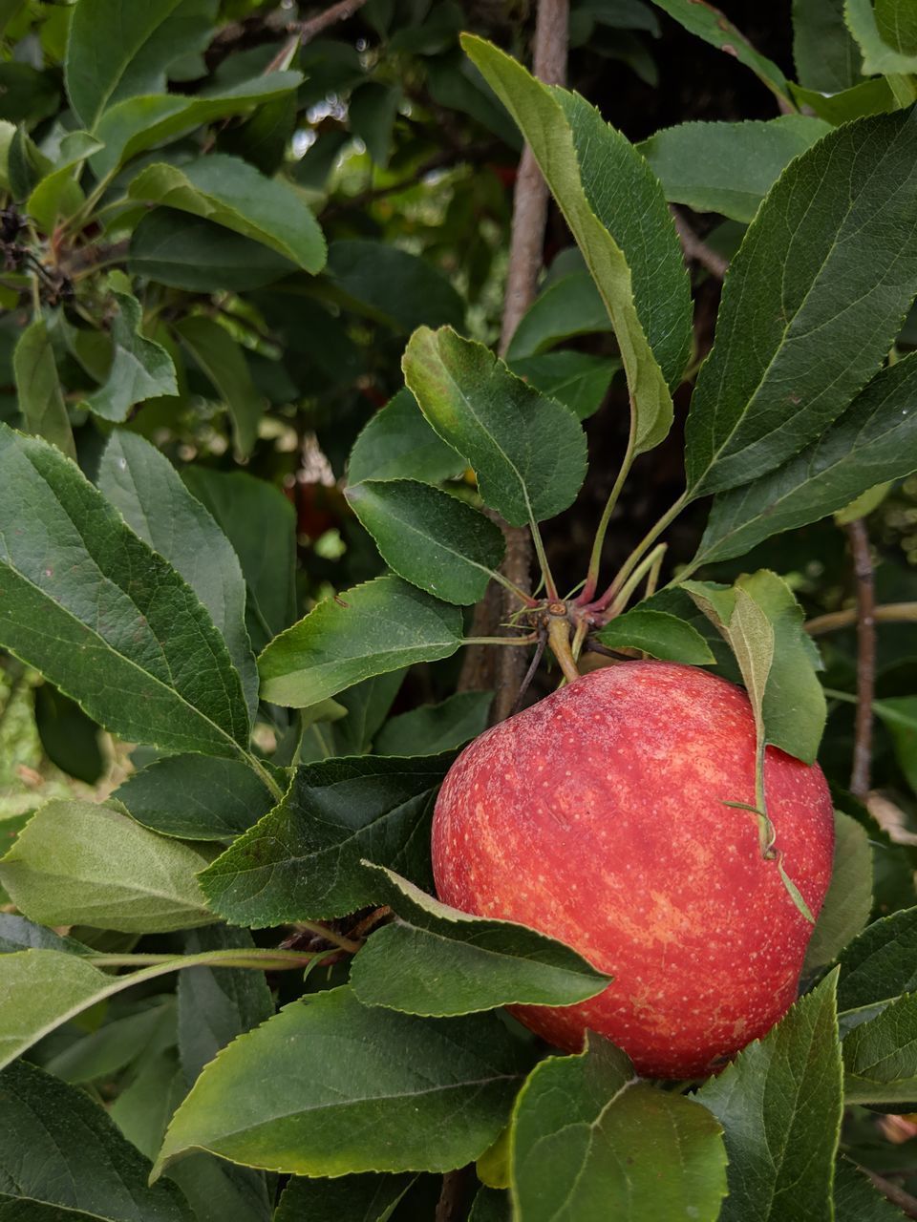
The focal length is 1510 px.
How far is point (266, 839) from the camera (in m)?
0.285
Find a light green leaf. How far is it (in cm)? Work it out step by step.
Location: (609, 230)
Opposite edges: (470, 35), (668, 428)
Span in pixels = sqrt((668 - 470)^2 + (428 - 35)^2) = 440 px
True span: about 8.6 cm
Depth = focal length * true span / span in pixels = 1510 * 8.6 / 440 = 29.5 cm
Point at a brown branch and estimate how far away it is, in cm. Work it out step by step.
Location: (863, 655)
Opposite edges: (860, 518), (864, 799)
Span in pixels = sqrt((864 - 860)^2 + (799 - 518)^2) = 281 px
True span: about 7.6 cm
Depth = focal length * true span / span in pixels = 1510 * 7.6 / 281 = 40.8 cm
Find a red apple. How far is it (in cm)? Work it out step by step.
Location: (642, 856)
Opposite edges: (532, 710), (767, 1029)
Span in pixels = sqrt((767 - 532)^2 + (1029 - 710)^2) = 396 px
True span: about 7.1 cm
Depth = focal length * true span / span in pixels = 1510 * 7.1 / 396 = 27.1 cm
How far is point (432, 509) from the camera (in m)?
0.318
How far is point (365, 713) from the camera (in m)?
0.396
